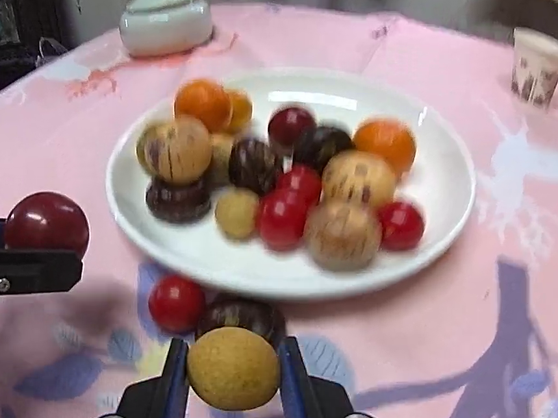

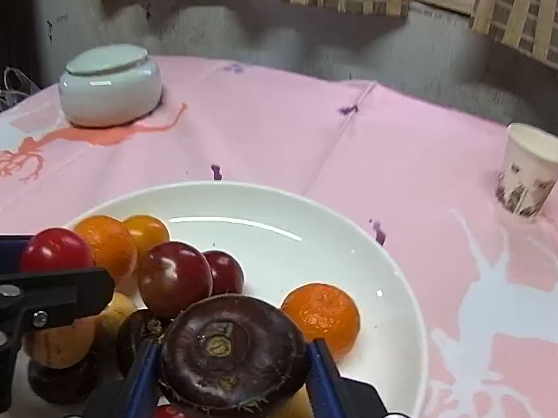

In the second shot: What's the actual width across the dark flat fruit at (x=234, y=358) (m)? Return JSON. {"result_m": 0.042}
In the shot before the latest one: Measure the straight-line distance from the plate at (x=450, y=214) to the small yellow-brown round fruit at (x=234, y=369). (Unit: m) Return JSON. {"result_m": 0.180}
